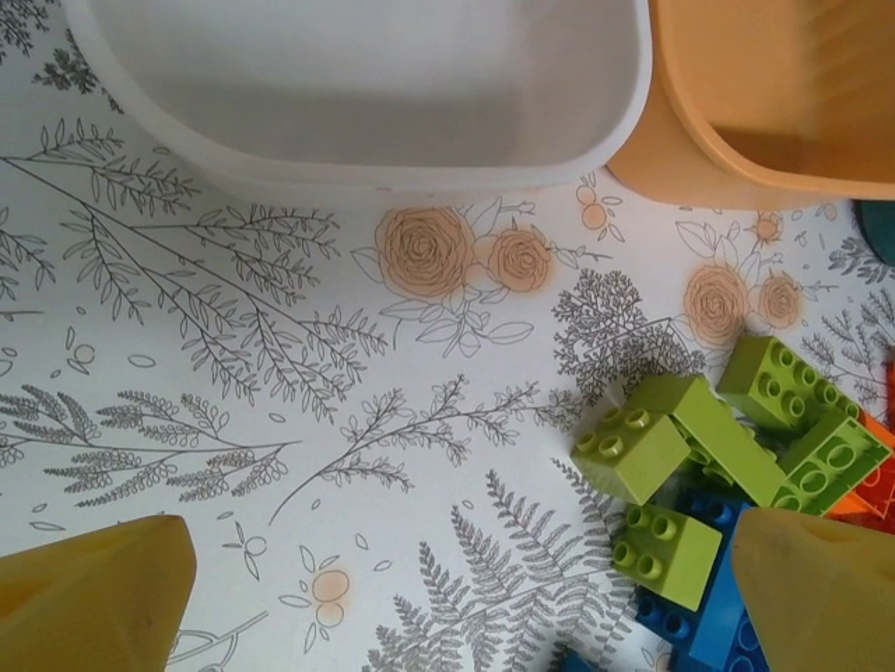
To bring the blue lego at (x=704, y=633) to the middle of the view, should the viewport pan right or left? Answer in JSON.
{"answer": "right"}

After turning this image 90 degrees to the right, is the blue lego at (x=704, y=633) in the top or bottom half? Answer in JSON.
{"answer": "bottom"}

